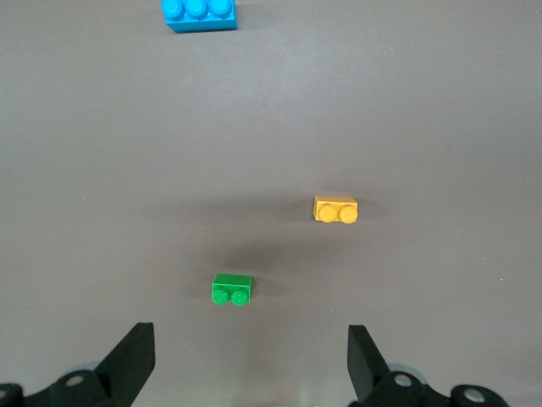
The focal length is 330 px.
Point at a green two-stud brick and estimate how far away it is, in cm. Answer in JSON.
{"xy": [230, 291], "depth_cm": 53.1}
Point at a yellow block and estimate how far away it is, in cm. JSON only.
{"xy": [336, 209], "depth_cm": 49.2}
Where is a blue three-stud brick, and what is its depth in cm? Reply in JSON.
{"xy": [199, 13], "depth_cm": 42.5}
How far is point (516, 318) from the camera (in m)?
0.59
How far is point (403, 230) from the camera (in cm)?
54.6
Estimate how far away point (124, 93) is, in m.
0.49
